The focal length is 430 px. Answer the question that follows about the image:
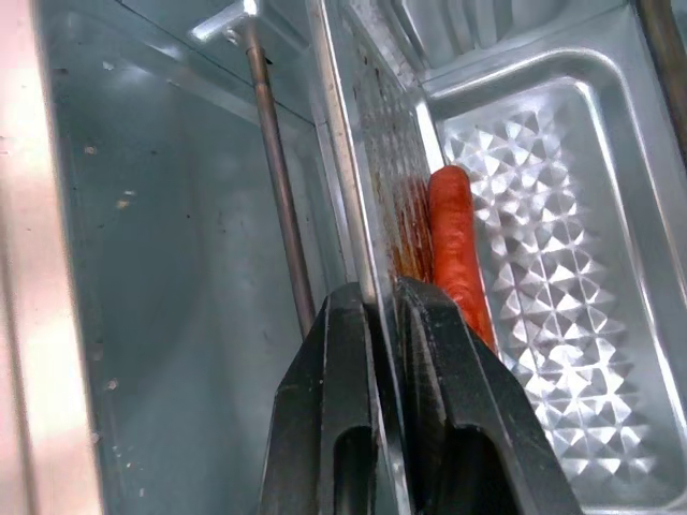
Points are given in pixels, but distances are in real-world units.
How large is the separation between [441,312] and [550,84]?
0.21 meters

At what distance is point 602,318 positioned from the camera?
0.705 feet

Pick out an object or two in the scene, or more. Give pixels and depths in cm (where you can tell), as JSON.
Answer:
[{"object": "reddish sausage", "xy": [456, 240]}, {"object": "silver sausage tray", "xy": [526, 204], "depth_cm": 23.4}]

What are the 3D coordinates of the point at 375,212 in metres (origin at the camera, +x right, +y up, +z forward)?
(0.008, 0.009, 0.089)

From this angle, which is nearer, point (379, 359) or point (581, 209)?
point (379, 359)

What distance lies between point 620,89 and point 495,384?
218 mm

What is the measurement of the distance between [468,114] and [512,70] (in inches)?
1.24

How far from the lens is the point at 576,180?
0.743 feet

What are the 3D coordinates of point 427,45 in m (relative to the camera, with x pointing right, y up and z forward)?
(0.047, 0.112, 0.223)

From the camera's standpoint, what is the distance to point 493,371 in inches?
2.56

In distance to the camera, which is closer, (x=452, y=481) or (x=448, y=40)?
(x=452, y=481)

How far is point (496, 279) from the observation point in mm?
233

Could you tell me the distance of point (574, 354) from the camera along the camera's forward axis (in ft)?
0.71

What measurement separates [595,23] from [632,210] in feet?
0.32

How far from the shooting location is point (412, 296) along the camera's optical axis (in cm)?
7.7

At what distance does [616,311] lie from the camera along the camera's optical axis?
0.21m

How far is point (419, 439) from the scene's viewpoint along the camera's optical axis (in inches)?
2.72
